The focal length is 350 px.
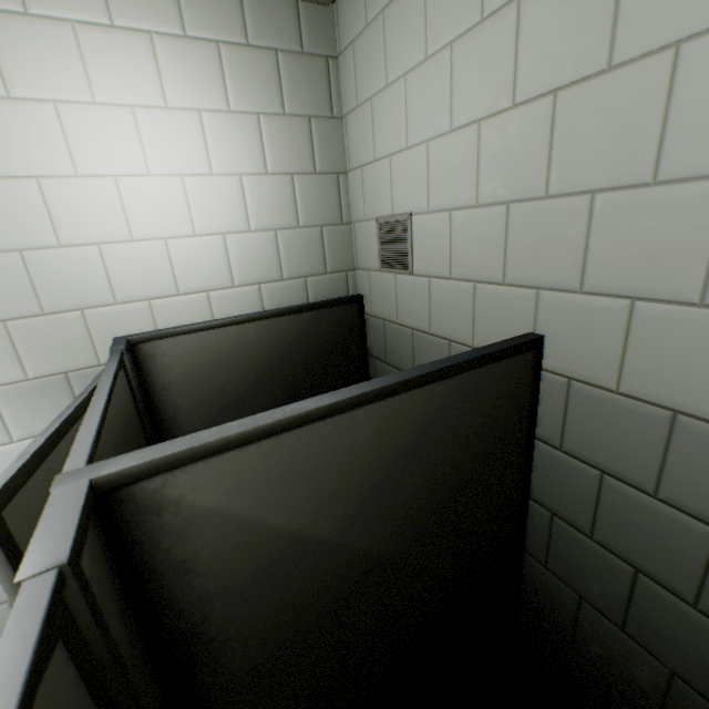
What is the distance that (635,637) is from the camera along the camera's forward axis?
3.43 ft

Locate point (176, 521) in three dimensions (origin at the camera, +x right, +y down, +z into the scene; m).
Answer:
(-0.34, 0.32, 0.67)

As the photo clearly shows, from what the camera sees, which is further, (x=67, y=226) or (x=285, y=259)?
(x=285, y=259)

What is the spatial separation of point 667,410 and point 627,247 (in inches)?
15.7

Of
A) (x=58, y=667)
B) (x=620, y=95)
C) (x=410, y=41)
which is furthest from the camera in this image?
(x=410, y=41)

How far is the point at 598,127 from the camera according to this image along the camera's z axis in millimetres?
834

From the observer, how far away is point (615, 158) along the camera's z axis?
819 millimetres

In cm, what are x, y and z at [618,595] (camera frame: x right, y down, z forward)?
(79, 72, 106)

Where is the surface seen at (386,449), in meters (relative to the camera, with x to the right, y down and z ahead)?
(0.08, 0.24, 0.88)

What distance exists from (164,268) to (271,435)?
1.23 metres

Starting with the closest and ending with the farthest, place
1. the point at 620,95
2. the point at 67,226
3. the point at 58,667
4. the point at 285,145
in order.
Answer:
the point at 58,667
the point at 620,95
the point at 67,226
the point at 285,145

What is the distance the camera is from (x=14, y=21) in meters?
1.20

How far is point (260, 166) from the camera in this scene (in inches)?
65.6

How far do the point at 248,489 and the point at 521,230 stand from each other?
1.03 meters

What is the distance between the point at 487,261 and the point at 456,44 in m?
0.68

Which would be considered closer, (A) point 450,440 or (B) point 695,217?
(B) point 695,217

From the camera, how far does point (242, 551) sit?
76 cm

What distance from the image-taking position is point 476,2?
103cm

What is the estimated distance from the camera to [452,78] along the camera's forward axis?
3.80 feet

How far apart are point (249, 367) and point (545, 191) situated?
4.66 feet

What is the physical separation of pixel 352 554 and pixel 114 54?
192 centimetres

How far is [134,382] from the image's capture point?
139cm

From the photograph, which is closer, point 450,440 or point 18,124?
point 450,440
